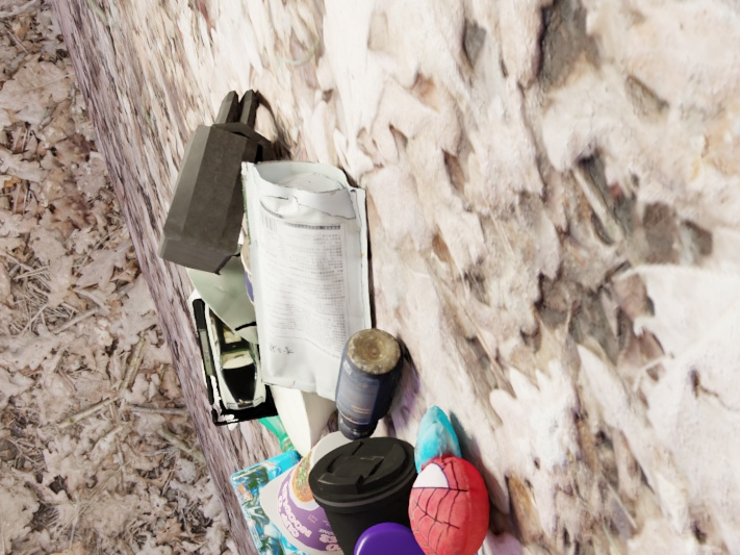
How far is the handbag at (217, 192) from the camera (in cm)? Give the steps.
Edges: (255, 90), (184, 266)
Actual size: about 21.6 cm
Apparent size = sqrt((255 - 184)^2 + (266 - 90)^2) = 190 px
Focal length: about 960 px
Depth = focal length * actual size / apparent size = 960 * 21.6 / 190 = 109.1 cm
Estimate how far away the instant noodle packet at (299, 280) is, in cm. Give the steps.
Edges: (311, 162), (325, 399)
Actual size: about 23.4 cm
Apparent size = sqrt((325 - 311)^2 + (399 - 162)^2) = 237 px
Depth = focal length * actual size / apparent size = 960 * 23.4 / 237 = 94.8 cm
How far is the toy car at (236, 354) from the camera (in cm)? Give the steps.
Edges: (193, 294), (220, 425)
Actual size: about 17.6 cm
Apparent size = sqrt((220 - 193)^2 + (425 - 294)^2) = 134 px
Depth = focal length * actual size / apparent size = 960 * 17.6 / 134 = 126.1 cm
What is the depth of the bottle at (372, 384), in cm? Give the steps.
Edges: (377, 328), (358, 439)
Actual size: about 10.7 cm
Apparent size = sqrt((377 - 358)^2 + (439 - 328)^2) = 113 px
Depth = focal length * actual size / apparent size = 960 * 10.7 / 113 = 90.9 cm
